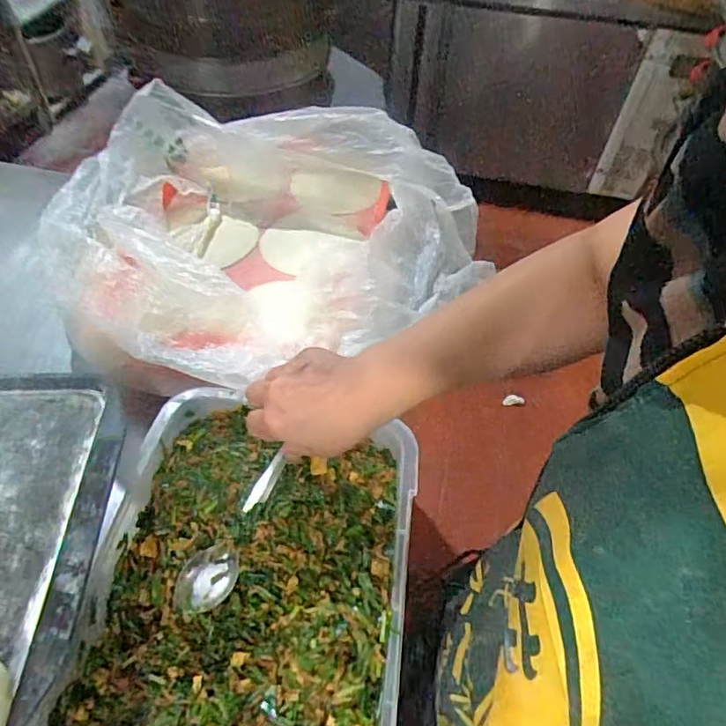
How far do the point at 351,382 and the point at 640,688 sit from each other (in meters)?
0.254

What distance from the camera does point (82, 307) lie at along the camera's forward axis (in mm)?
536

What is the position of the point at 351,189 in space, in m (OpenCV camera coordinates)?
(-0.017, -0.246, 0.773)

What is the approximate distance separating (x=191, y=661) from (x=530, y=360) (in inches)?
14.15

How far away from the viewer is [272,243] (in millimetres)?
711

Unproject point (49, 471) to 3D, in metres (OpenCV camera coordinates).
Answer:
(-0.256, 0.089, 0.445)

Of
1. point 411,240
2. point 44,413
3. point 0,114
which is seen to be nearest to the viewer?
point 44,413

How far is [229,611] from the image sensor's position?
460 mm

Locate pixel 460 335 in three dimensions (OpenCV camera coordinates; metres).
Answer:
(0.069, -0.020, 0.388)

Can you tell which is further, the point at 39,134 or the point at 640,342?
the point at 39,134

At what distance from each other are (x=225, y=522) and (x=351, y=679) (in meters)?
0.171

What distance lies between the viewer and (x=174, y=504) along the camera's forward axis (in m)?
0.479

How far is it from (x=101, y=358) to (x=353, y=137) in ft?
1.376

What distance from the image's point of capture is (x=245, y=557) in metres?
0.476

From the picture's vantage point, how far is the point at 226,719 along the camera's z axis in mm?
406

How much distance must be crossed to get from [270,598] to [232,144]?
0.557 m

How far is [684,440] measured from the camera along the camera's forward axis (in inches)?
7.94

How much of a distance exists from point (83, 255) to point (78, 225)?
83mm

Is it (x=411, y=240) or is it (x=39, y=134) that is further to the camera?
(x=39, y=134)

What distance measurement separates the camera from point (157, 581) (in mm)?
461

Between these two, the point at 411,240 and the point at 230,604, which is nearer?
the point at 230,604

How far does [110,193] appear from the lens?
66.4 centimetres

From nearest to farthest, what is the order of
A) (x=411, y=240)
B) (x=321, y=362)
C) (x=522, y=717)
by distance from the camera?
(x=522, y=717)
(x=321, y=362)
(x=411, y=240)
